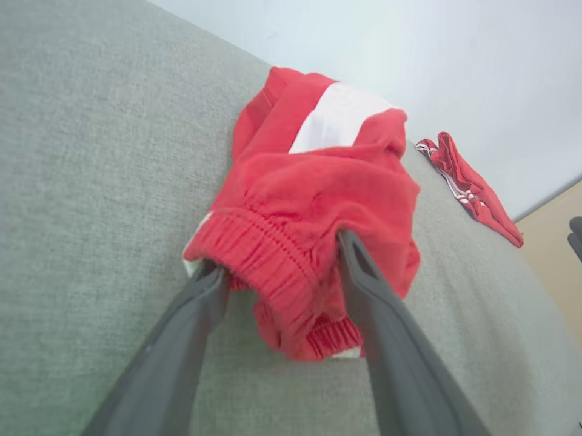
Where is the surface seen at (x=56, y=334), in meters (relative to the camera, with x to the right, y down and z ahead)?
(-0.080, 0.040, 0.093)

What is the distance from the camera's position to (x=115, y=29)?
208mm

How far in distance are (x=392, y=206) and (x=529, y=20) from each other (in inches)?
30.80

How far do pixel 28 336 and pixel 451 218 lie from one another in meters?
0.404

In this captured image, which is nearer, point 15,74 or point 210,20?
point 15,74

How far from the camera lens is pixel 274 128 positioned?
0.530ft

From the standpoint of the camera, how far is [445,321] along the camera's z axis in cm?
22.9

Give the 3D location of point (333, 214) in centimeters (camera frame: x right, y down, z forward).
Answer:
(1.6, -0.1, 10.9)

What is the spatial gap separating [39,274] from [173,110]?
125 millimetres

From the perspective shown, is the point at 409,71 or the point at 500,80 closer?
the point at 409,71

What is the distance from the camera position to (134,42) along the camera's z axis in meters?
0.211

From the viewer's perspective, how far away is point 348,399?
143 millimetres

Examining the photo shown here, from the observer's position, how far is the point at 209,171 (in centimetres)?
17.2

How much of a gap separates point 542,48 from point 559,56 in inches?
2.93

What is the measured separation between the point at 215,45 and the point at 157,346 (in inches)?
12.52

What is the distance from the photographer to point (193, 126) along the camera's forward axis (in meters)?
0.186

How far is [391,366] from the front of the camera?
0.203 ft

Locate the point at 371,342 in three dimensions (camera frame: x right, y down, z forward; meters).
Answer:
(0.020, 0.031, 0.072)

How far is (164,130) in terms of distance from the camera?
0.170 m

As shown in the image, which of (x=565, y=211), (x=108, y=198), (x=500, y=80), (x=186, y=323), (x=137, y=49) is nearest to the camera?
(x=186, y=323)

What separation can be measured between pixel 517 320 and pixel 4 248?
426mm

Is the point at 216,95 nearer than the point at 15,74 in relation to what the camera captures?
No

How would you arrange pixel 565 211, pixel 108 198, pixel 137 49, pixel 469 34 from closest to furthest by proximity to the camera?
pixel 108 198, pixel 137 49, pixel 469 34, pixel 565 211
